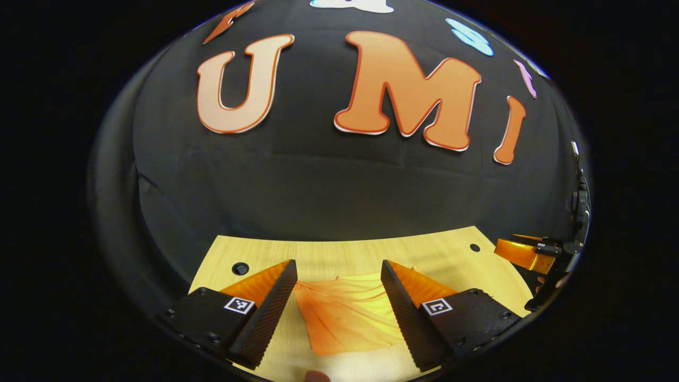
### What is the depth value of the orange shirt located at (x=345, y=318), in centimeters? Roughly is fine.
30 centimeters

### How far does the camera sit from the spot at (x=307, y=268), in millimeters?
463 millimeters

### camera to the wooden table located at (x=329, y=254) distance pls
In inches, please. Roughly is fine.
21 inches

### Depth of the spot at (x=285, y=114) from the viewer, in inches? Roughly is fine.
13 inches

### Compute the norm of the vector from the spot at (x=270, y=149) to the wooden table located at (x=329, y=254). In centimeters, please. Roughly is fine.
40 centimeters

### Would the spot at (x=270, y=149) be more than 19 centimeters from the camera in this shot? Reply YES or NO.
YES

